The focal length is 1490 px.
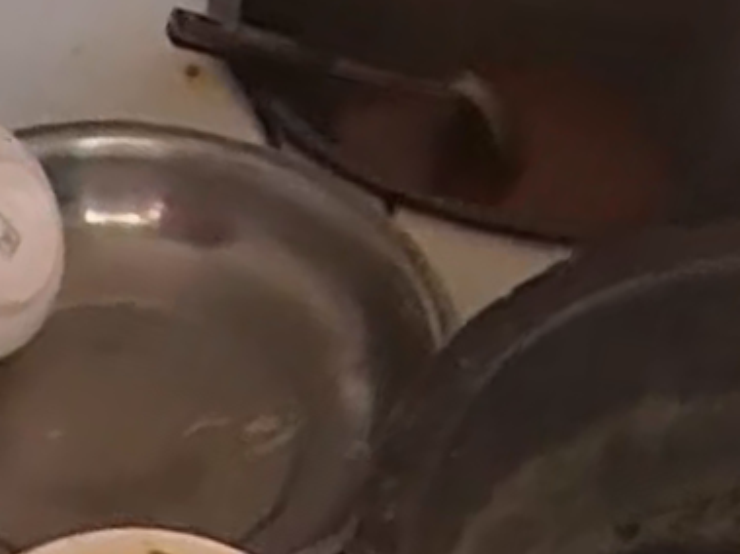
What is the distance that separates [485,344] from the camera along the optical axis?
0.65 meters

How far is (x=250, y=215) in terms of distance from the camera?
0.77 metres

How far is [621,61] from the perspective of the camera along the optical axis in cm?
113.5

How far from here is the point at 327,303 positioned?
28.20 inches

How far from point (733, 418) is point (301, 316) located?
22.7 cm

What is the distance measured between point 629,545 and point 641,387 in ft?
0.30

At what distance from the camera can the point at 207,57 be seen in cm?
94.6

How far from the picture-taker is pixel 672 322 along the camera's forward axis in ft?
2.43

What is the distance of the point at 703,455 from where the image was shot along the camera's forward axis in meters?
0.79

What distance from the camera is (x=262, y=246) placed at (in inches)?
29.50

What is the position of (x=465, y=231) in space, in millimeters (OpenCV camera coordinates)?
(52, -25, 855)

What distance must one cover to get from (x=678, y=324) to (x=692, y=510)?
11.3cm

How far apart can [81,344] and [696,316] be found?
0.972 ft

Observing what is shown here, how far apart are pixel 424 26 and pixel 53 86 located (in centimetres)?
31.1

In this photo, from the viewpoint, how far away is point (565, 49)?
3.738 feet

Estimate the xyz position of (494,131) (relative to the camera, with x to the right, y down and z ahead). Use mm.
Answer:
(83, -99, 1063)

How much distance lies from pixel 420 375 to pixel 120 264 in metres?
0.20

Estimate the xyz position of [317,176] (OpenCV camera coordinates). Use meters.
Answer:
(-0.028, -0.051, 0.772)
